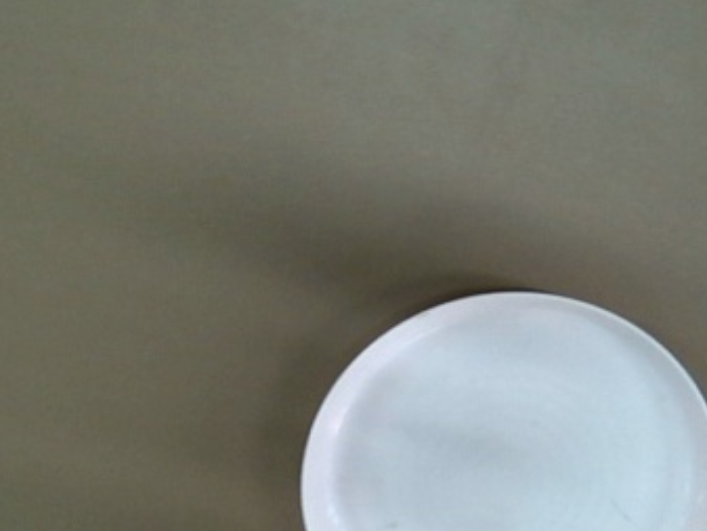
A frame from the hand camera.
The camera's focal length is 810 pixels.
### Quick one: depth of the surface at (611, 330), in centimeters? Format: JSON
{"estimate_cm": 33.6}

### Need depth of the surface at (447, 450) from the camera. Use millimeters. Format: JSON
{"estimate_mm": 361}

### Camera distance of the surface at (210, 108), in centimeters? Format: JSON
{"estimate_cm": 35.0}

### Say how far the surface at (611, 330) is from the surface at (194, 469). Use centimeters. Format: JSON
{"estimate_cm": 20.0}

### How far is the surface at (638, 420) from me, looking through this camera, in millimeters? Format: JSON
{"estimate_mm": 347}

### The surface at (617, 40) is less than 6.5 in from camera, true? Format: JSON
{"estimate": false}

